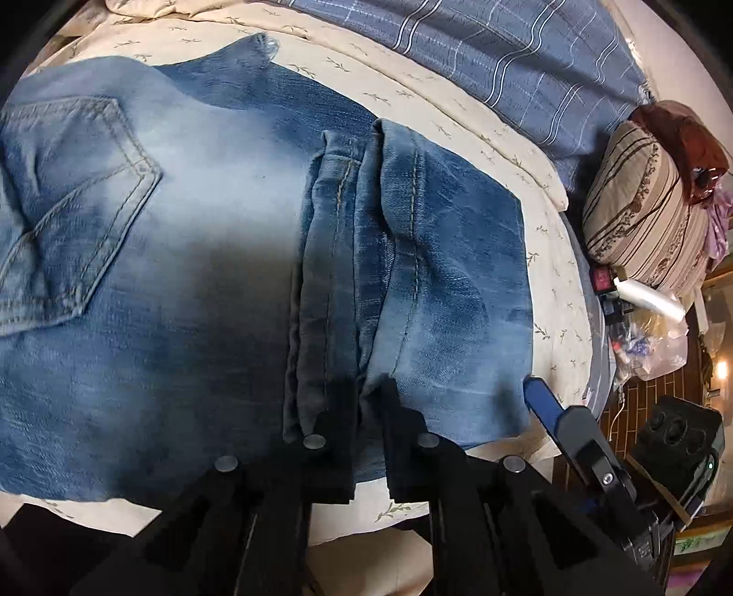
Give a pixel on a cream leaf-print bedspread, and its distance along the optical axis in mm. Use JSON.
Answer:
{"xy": [555, 294], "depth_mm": 267}

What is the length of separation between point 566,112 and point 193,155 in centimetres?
59.5

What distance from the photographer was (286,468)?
6.7cm

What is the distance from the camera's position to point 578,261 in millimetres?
406

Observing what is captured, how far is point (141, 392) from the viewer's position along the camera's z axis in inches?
2.89

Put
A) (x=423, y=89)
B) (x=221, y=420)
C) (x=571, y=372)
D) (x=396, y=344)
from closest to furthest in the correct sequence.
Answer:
(x=221, y=420)
(x=396, y=344)
(x=423, y=89)
(x=571, y=372)

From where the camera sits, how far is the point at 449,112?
25.0cm

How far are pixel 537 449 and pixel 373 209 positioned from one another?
266 millimetres

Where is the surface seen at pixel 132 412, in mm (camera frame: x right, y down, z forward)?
(-81, 34, 69)

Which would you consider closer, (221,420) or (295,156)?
(221,420)

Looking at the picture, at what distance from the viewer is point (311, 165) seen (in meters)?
0.131

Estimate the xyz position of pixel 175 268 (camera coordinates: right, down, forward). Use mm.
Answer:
(-72, -18, 89)

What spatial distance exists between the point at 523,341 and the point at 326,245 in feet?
0.438

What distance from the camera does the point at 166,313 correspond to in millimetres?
85

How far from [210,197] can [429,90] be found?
288 mm

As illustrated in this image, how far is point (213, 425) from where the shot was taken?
89 millimetres

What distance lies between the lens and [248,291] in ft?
0.353

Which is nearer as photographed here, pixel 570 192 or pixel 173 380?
pixel 173 380

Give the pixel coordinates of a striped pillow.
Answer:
(642, 206)
